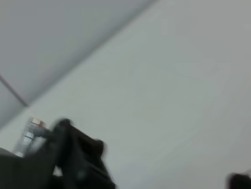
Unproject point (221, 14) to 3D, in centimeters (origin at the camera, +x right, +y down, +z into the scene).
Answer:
(12.3, -10.4, 68.7)

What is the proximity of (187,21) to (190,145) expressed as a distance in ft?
0.764

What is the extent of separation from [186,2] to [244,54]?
185mm

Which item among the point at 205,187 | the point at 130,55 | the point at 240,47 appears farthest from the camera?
the point at 130,55

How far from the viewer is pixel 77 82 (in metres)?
0.764

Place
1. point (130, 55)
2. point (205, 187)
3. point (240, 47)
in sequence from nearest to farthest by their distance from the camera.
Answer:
point (205, 187)
point (240, 47)
point (130, 55)

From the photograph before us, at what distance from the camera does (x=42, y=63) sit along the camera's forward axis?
2.661ft

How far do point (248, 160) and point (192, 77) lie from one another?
0.161 meters

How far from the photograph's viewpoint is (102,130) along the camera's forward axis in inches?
25.61

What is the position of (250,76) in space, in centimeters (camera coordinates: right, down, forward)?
(13.4, -1.9, 57.0)

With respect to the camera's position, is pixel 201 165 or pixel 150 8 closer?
pixel 201 165

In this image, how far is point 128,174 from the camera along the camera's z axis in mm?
569

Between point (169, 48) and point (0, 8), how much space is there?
0.253m

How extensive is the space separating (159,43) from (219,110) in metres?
0.188

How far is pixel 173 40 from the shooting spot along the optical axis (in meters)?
0.704

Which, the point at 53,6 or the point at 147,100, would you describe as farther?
the point at 53,6

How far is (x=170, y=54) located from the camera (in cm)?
68.4

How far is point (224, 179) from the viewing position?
487 millimetres

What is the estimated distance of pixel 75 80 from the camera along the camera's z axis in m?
0.771

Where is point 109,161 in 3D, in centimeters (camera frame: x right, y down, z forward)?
(-1.9, 7.8, 60.0)

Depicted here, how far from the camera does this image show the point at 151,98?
0.637 meters

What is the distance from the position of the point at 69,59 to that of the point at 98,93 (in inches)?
5.30

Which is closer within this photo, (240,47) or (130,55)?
(240,47)
